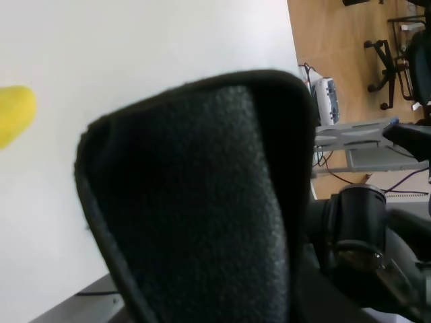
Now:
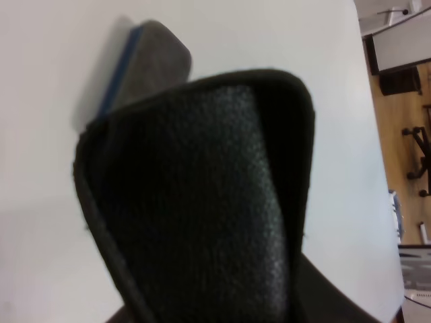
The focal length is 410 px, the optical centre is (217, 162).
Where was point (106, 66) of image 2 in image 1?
out of view
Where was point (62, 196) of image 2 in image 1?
out of view
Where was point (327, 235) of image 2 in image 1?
[213, 64]
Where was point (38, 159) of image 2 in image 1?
out of view
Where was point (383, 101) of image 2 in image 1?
[344, 13]
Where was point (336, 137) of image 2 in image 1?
out of view
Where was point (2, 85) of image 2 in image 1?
out of view
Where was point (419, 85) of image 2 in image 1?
out of view
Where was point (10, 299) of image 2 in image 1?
out of view
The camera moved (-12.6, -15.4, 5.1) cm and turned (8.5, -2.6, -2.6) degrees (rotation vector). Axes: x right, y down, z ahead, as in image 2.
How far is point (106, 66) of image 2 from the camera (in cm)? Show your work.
Match in image 1: out of view, so can't triangulate
Depth ~ 30.8 cm
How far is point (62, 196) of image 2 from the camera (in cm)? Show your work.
Match in image 1: out of view, so can't triangulate
Depth ~ 26.8 cm
